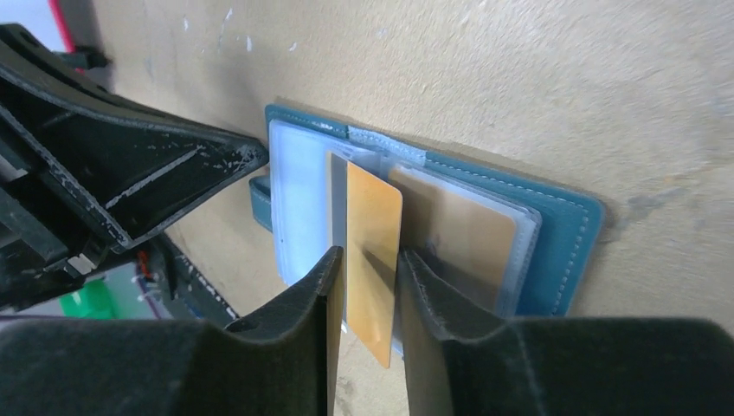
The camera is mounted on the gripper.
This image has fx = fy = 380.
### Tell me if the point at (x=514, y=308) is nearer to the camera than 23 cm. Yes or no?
Yes.

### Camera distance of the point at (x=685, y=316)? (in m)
0.100 m.

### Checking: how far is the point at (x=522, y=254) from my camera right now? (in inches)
4.7 in.

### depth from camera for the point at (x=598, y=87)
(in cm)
9.7 cm.

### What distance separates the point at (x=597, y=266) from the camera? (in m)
0.112 m.

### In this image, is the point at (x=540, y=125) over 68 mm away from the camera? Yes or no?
Yes.

